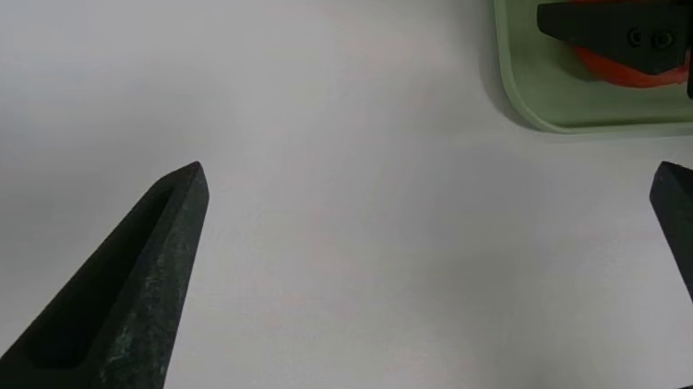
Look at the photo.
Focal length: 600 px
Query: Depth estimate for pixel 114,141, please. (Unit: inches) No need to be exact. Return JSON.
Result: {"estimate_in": 10}
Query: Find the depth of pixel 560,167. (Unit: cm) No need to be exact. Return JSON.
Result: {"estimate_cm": 31}
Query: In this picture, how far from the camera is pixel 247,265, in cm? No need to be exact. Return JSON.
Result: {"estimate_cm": 26}
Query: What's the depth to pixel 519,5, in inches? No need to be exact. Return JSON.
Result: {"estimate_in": 12}
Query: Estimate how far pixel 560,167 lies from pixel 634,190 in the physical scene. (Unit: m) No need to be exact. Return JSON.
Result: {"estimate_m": 0.05}
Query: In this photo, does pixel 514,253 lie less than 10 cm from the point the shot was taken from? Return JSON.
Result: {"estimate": false}
